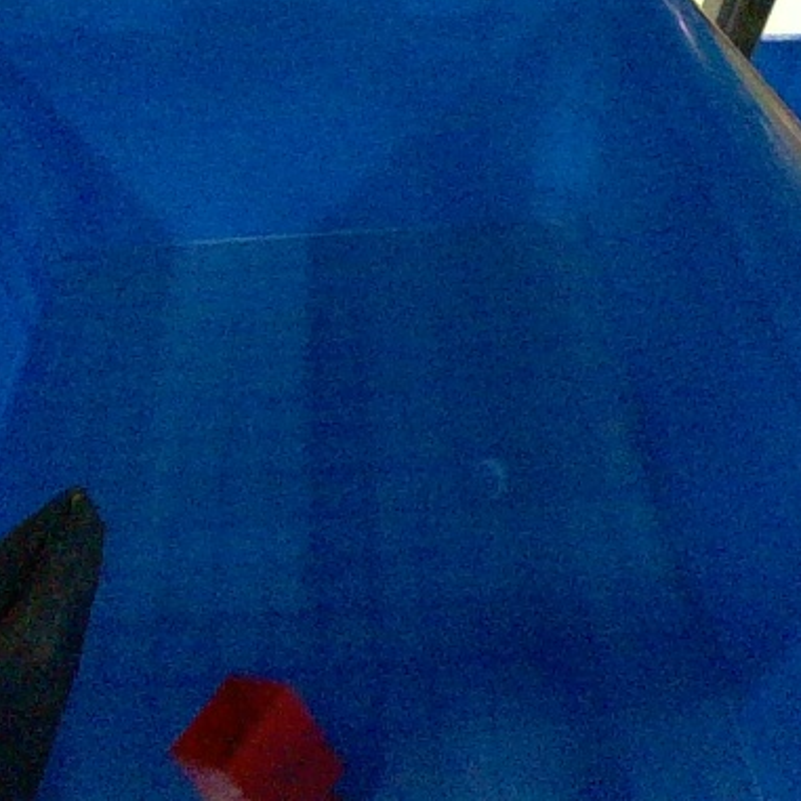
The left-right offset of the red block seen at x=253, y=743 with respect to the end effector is 0.05 m to the left.
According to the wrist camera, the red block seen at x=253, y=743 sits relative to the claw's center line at 0.16 m down.
